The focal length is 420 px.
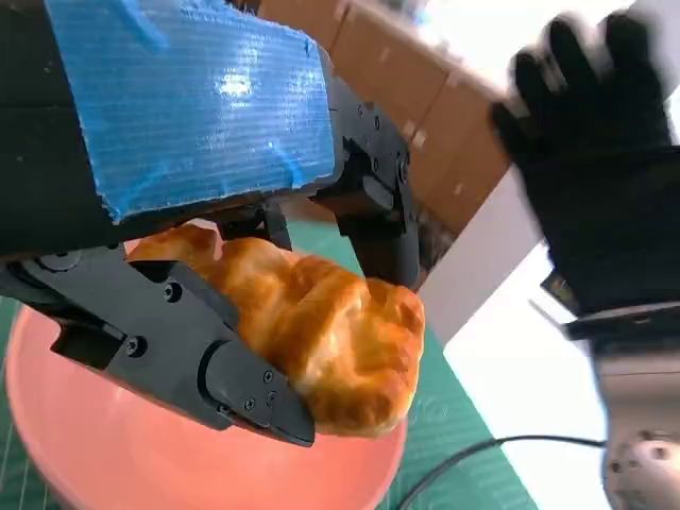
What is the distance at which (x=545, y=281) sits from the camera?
942 mm

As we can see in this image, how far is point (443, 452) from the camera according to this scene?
33.5 cm

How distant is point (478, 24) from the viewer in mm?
1656

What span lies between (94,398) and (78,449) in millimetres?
36

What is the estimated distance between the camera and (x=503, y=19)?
1588 mm

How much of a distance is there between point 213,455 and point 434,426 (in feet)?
0.63

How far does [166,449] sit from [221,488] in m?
0.04

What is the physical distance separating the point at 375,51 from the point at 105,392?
1882 millimetres

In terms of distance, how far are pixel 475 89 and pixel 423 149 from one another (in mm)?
295

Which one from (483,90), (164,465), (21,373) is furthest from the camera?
(483,90)

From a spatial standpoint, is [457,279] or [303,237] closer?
[303,237]

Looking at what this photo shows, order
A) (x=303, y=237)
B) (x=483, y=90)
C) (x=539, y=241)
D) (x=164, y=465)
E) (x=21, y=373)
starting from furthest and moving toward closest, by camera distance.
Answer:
1. (x=483, y=90)
2. (x=539, y=241)
3. (x=303, y=237)
4. (x=164, y=465)
5. (x=21, y=373)

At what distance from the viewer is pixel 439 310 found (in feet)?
3.27

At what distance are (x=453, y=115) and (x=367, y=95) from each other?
434mm

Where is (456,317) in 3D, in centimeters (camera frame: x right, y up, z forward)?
(27.0, -13.7, 95.7)

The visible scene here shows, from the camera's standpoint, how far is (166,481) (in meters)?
0.21

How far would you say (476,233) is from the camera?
0.90m

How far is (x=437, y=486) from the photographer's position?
0.30 m

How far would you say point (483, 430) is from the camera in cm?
37.6

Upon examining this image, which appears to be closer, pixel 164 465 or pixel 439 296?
pixel 164 465

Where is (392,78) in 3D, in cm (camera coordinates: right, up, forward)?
(23.0, 76.5, 177.0)

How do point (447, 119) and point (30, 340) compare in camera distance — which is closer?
point (30, 340)

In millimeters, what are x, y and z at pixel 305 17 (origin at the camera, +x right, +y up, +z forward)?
(-162, 1172, 2019)
